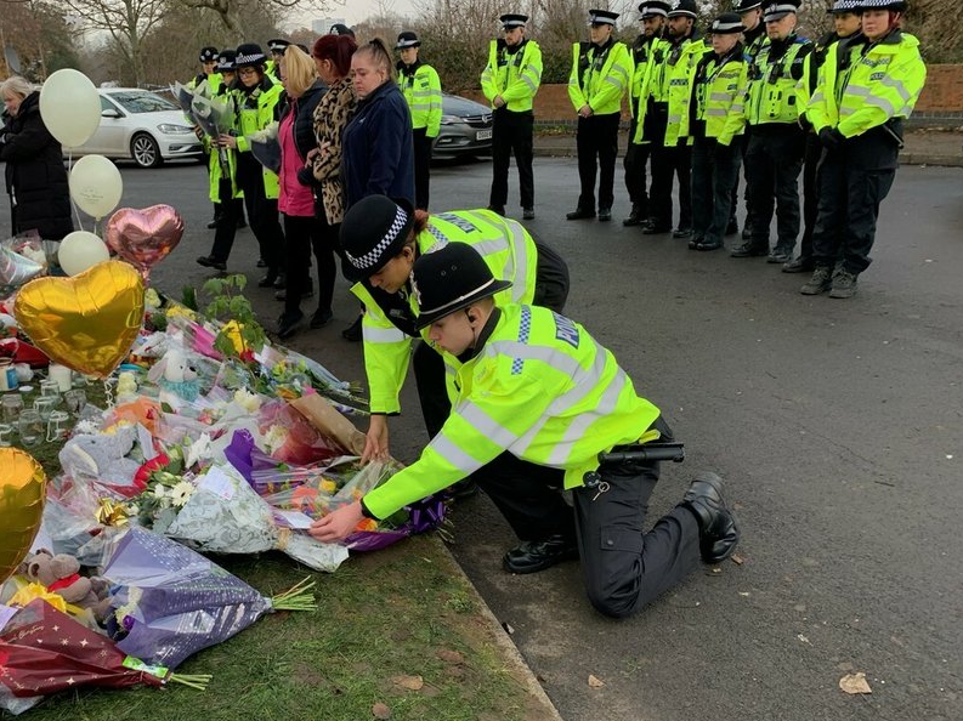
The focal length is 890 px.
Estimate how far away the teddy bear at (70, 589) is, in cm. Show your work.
Opposite edges: (30, 554), (111, 607)
Real size ≈ 34.1 cm
Size in pixels = √((111 - 30)² + (607 - 554)²) = 97 px
Depth = focal length × real size / size in pixels = 890 × 34.1 / 97 = 312.9 cm
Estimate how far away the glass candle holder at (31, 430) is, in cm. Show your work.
Opposite edges: (30, 408), (30, 447)
Real size ≈ 21.3 cm
Size in pixels = 447 - 408 = 39 px
Depth = focal length × real size / size in pixels = 890 × 21.3 / 39 = 486.1 cm
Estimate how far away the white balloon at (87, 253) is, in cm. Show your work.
Opposite edges: (58, 264), (104, 242)
Real size ≈ 33.7 cm
Size in pixels = √((104 - 58)² + (264 - 242)²) = 51 px
Depth = focal length × real size / size in pixels = 890 × 33.7 / 51 = 588.1 cm
